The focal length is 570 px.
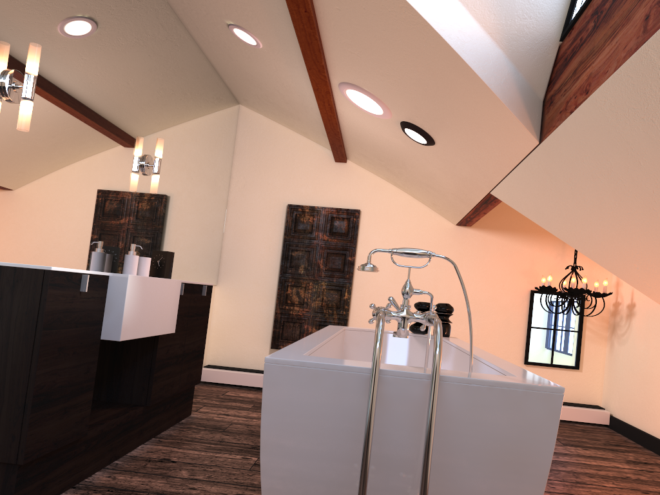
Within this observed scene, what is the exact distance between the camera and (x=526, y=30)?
2.24 meters

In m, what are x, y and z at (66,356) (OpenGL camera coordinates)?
(-0.94, -0.31, -2.04)

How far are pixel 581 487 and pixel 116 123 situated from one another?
3.02 m

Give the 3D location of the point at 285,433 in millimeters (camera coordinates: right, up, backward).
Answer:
(-126, -457, -1600)

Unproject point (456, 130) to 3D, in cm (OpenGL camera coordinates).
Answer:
(64, 71, -289)

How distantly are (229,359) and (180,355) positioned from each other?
185 cm

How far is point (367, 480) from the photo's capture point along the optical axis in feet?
4.94

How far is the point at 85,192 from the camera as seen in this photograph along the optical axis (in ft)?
8.95

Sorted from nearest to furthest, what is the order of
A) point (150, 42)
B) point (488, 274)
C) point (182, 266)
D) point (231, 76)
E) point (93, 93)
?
point (93, 93), point (150, 42), point (182, 266), point (231, 76), point (488, 274)

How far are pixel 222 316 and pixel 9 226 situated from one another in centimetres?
296

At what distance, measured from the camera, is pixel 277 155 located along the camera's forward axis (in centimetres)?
517

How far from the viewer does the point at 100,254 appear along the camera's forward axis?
2.93m

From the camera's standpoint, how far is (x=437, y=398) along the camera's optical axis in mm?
1534

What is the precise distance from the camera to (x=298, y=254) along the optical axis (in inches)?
197

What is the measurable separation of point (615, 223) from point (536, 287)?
100 inches

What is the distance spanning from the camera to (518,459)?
1546 mm

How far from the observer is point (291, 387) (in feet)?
5.15

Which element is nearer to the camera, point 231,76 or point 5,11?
point 5,11

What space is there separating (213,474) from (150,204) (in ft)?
5.60

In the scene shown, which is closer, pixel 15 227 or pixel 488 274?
pixel 15 227

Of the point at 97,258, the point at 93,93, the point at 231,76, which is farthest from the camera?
the point at 231,76

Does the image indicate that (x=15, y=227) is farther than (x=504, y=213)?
No

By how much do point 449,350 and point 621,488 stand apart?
1.11m
